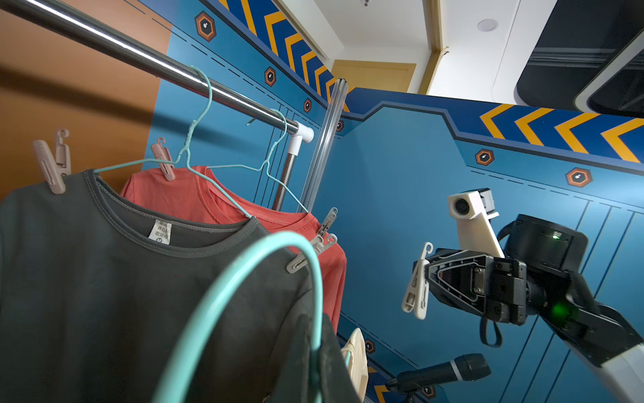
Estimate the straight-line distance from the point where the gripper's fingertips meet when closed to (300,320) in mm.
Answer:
12

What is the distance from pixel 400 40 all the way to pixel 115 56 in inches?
102.82

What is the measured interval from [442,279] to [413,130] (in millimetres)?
597

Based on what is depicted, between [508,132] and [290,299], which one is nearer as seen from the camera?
[290,299]

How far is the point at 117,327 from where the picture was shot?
0.31 m

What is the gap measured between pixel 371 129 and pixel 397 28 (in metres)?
1.85

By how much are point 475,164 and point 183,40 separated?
0.78m

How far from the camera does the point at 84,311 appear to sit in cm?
28.0

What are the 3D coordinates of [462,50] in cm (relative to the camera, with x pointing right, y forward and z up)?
(132.3, 201.6, 123.9)

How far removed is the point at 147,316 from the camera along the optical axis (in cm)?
30.3

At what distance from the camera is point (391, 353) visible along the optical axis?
2.470 ft

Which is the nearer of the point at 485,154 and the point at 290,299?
the point at 290,299

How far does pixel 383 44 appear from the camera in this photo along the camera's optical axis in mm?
2358

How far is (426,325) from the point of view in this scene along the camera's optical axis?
0.70m

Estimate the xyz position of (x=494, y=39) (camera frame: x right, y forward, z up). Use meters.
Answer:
(1.438, 1.801, 1.185)

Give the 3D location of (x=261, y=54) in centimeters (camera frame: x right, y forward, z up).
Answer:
(-13.8, 57.7, 34.4)

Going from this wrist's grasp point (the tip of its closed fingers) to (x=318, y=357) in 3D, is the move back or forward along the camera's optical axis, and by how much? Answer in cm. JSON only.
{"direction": "back", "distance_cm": 2.2}

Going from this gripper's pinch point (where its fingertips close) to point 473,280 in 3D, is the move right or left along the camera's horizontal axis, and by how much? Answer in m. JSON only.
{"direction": "right", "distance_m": 0.187}

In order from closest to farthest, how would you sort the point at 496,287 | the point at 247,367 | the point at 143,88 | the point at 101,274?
the point at 496,287 → the point at 101,274 → the point at 247,367 → the point at 143,88

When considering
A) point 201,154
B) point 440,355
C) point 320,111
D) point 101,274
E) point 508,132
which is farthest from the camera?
point 320,111

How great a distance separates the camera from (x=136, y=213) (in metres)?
0.28

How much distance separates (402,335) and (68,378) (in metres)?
0.78

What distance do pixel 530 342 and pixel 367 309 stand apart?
43.0cm

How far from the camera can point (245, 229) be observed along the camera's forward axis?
29.4 cm

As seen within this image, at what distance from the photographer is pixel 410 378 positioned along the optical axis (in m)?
0.55

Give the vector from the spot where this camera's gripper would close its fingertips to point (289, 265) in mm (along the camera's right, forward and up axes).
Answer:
(-36, 215, -36)

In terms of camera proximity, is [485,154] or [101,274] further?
[485,154]
